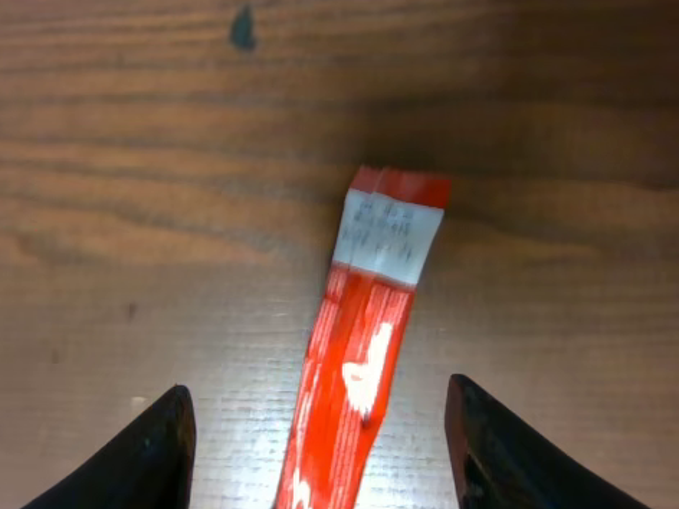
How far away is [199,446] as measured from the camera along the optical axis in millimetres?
171

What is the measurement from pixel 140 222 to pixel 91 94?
5.3cm

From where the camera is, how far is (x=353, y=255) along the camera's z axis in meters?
0.151

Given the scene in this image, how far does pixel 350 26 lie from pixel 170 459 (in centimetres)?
14.4

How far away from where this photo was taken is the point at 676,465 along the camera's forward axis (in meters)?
0.155

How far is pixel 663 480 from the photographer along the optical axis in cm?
15.6

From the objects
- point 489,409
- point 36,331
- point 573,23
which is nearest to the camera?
point 489,409

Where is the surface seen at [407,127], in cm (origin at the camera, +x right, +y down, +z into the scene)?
(2.3, -4.3, 16.0)

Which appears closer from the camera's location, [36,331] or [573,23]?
[573,23]

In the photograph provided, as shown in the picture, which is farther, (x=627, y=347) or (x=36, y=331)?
(x=36, y=331)

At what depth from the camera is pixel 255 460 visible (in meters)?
0.169

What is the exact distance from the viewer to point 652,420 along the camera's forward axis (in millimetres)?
155

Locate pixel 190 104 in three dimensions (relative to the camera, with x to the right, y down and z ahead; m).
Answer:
(-0.055, -0.055, 0.167)

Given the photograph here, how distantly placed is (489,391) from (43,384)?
0.168m

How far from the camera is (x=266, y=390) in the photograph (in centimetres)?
16.8

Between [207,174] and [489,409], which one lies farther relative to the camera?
[207,174]

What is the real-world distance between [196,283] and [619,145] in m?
0.150

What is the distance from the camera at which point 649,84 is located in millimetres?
152

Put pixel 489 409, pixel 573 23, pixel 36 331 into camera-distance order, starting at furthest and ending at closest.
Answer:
1. pixel 36 331
2. pixel 573 23
3. pixel 489 409

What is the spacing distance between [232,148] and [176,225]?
0.035 m

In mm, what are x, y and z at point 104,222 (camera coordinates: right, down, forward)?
(-90, -12, 172)

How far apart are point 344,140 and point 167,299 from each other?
3.43 inches

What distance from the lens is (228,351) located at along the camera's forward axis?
0.169 m
